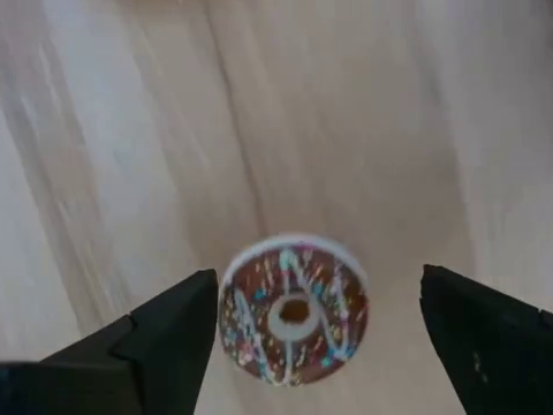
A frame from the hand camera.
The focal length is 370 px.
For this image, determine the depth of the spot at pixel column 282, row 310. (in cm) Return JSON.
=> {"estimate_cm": 11.4}
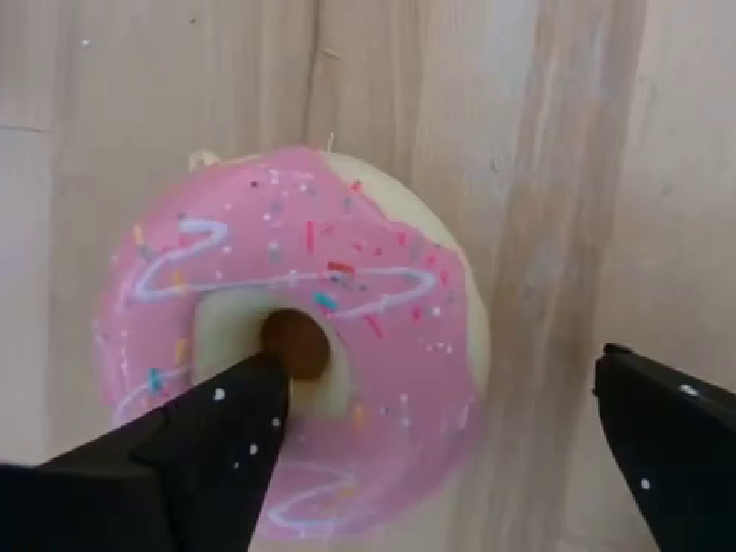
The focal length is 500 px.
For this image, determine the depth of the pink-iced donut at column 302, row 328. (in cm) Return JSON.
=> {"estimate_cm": 10.6}
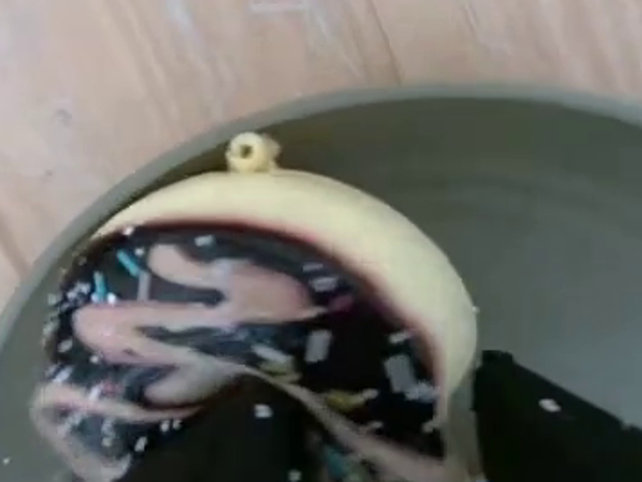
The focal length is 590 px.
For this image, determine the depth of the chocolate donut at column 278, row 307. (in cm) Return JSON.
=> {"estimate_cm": 8.6}
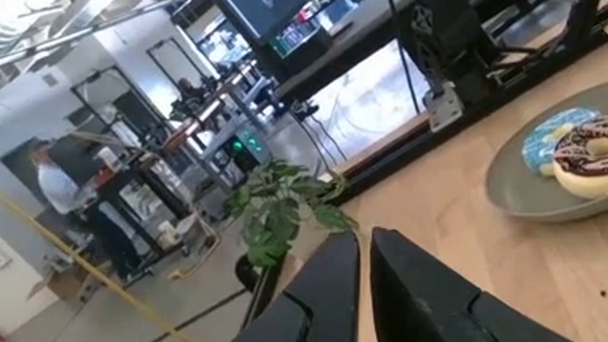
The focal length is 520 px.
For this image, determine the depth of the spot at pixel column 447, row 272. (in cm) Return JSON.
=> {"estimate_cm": 8.4}
